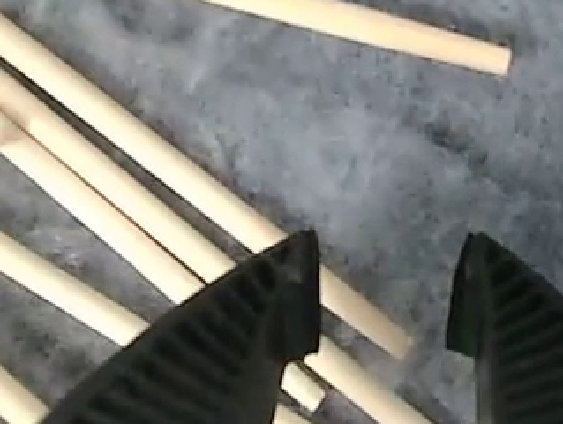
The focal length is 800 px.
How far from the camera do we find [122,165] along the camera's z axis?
0.476 feet

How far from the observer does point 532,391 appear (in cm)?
9.5

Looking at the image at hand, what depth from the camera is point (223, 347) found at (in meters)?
0.104

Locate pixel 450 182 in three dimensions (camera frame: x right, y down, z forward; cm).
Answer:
(2.9, -0.5, 13.8)

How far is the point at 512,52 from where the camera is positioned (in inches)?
5.21

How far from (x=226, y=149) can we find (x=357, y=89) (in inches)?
1.01

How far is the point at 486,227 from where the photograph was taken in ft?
0.452

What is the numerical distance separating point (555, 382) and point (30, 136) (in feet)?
0.319

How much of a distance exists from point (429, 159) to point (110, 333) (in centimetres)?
6.4

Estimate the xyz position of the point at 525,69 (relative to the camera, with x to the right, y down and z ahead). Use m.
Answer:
(0.042, -0.024, 0.132)

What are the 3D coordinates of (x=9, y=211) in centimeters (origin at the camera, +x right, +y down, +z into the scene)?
(-4.9, -0.1, 15.2)

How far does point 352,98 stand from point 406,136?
0.012m

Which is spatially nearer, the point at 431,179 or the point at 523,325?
the point at 523,325

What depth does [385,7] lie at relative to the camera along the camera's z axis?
0.442 ft

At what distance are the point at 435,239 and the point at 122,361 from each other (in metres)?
0.061

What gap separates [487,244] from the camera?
12.1cm

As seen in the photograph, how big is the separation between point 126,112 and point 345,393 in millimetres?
62

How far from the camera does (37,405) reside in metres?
0.155

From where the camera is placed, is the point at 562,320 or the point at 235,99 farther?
the point at 235,99

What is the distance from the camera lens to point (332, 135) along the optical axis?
0.140m

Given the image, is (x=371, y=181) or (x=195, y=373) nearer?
(x=195, y=373)
